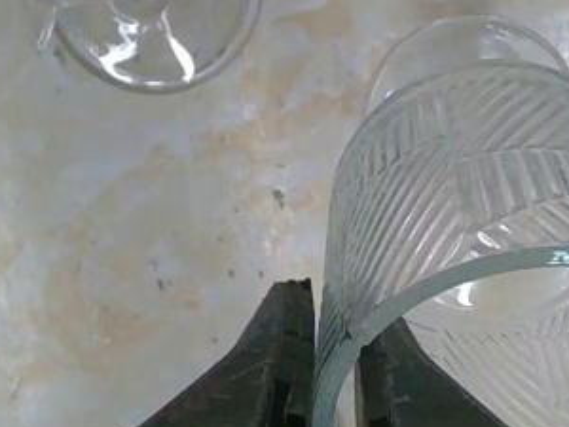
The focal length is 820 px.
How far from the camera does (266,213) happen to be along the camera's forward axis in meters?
0.28

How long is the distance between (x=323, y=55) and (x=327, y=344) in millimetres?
154

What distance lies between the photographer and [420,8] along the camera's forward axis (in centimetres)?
25.0

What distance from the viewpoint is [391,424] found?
84 mm

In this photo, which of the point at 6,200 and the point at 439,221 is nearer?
the point at 439,221

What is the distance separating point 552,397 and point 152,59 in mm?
167

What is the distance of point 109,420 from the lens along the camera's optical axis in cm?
30.6

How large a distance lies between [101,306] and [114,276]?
13 millimetres

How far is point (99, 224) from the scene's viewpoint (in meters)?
0.28

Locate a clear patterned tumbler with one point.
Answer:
(541, 276)

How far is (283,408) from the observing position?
0.09 meters

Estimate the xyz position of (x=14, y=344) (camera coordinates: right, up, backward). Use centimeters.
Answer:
(-9.5, -4.6, -30.3)

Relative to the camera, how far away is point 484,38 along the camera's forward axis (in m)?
0.24

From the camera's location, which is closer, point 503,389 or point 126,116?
point 503,389

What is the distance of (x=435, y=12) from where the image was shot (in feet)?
0.82

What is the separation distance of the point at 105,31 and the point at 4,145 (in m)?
0.05

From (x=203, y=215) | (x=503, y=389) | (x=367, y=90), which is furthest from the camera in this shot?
(x=203, y=215)

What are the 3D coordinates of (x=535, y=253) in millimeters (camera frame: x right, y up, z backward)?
(36, -6, -114)
